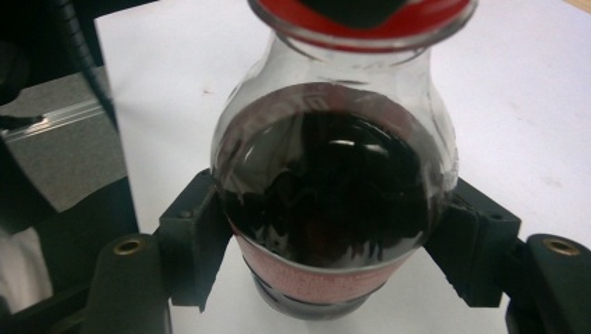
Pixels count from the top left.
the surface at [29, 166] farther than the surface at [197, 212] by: 0.858 m.
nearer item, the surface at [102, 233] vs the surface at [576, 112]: The surface at [576, 112].
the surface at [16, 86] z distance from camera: 0.273 m.
